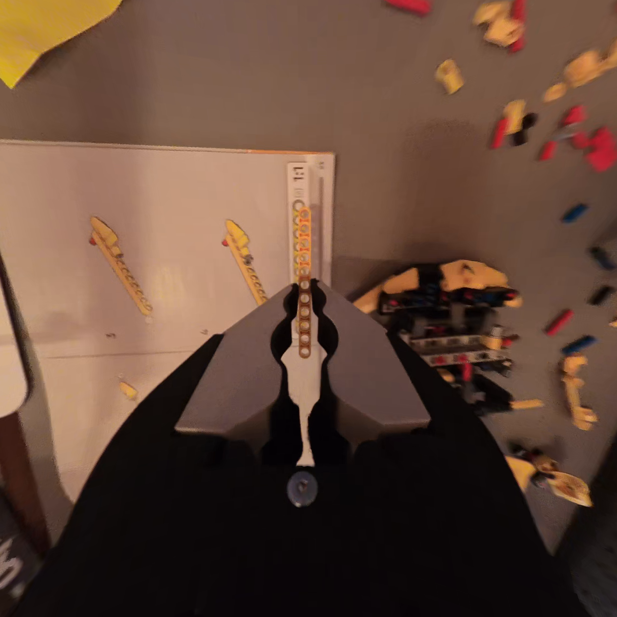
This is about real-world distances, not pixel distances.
Straight-line distance, the spot at pixel <225, 317> to the spot at pixel <501, 597>: 0.164 meters.
Of the spot at pixel <276, 581> and the spot at pixel <172, 320>, the camera is farther from the spot at pixel <172, 320>.
The offset in depth of the spot at pixel <225, 317> relative to the spot at pixel <501, 597> is 0.136 meters.
Along the camera's viewing axis, the spot at pixel <445, 304> is 0.161 meters out.
Along the camera's viewing axis, the spot at pixel <50, 313> is 0.161 meters out.
distance from the spot at pixel <50, 313> to the spot at pixel <172, 320> is roughly 0.072 meters
